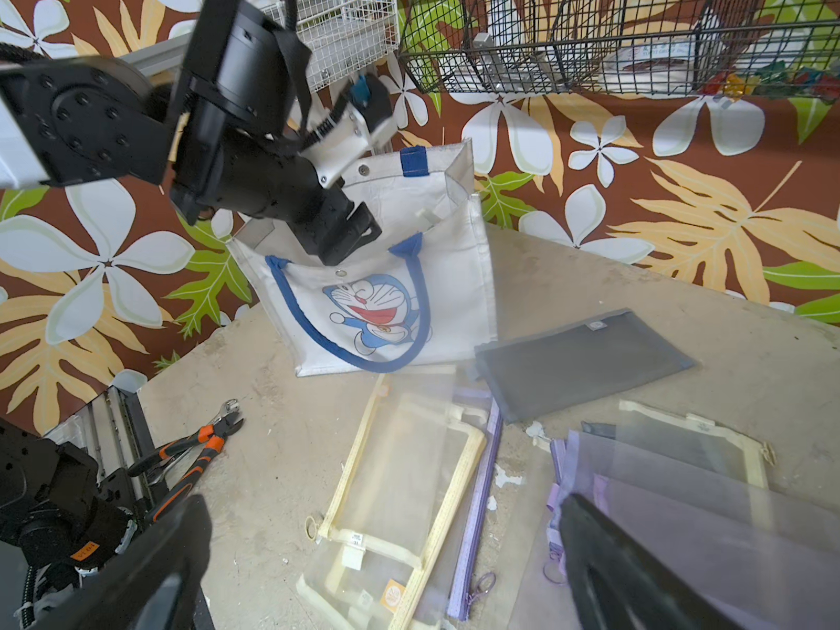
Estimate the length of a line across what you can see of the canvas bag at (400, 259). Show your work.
Physical size: about 28.7 cm
Edge pixels: (253, 286), (488, 244)
Apparent size = sqrt((488 - 253)^2 + (286 - 244)^2) = 239 px
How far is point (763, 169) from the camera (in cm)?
40.6
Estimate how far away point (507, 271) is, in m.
0.623
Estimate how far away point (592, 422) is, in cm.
39.1
